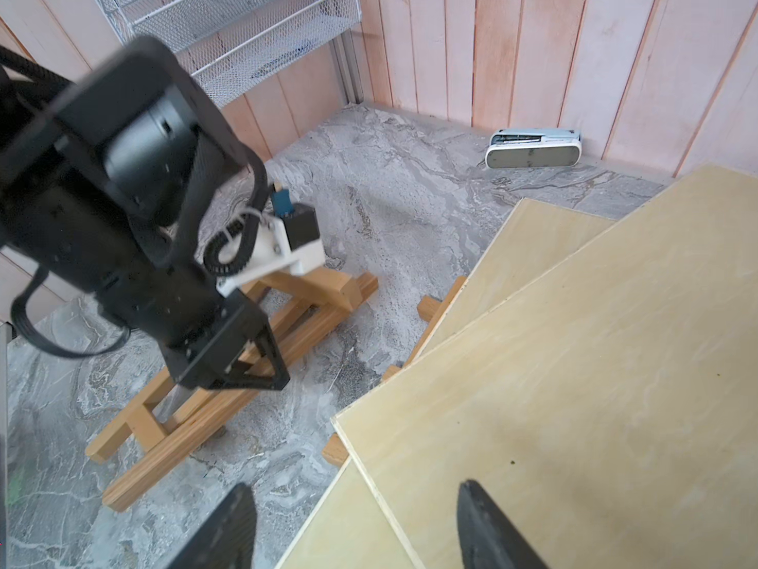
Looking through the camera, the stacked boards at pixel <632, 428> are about 19.8 centimeters away.
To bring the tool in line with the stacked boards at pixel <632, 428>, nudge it right.
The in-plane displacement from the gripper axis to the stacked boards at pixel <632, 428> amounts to 15.6 centimeters right and 6.0 centimeters down.
